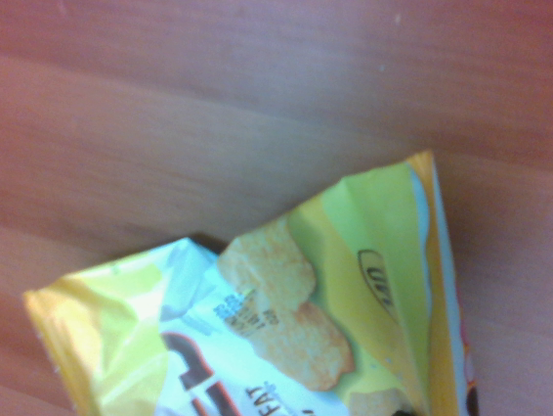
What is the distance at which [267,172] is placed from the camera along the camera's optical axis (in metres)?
0.173

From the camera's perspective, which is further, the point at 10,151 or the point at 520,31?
the point at 10,151

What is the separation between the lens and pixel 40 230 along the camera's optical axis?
0.680 ft

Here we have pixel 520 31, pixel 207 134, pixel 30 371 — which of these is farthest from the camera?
pixel 30 371

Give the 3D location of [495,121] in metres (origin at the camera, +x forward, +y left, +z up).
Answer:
(0.149, -0.054, 0.021)

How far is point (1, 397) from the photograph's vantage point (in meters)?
0.245

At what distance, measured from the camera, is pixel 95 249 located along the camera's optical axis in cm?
20.3

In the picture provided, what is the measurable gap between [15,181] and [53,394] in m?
0.089

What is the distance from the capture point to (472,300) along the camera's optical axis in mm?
168

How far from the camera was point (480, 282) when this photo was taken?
165mm

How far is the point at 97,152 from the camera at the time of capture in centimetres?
18.8

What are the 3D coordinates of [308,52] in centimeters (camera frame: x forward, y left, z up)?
(15.6, -0.8, 4.1)

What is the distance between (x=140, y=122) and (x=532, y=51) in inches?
4.29

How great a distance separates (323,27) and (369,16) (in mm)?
12

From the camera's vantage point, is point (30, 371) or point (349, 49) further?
point (30, 371)

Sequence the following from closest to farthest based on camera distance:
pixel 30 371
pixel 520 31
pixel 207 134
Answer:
1. pixel 520 31
2. pixel 207 134
3. pixel 30 371

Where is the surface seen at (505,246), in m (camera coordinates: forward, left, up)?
(0.160, -0.061, -0.010)

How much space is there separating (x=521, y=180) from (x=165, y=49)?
0.102 meters

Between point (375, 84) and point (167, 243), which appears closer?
point (375, 84)

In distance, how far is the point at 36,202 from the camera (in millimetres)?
203

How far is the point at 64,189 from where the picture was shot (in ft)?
0.648

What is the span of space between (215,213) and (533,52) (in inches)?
3.85

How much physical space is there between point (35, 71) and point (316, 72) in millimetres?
89
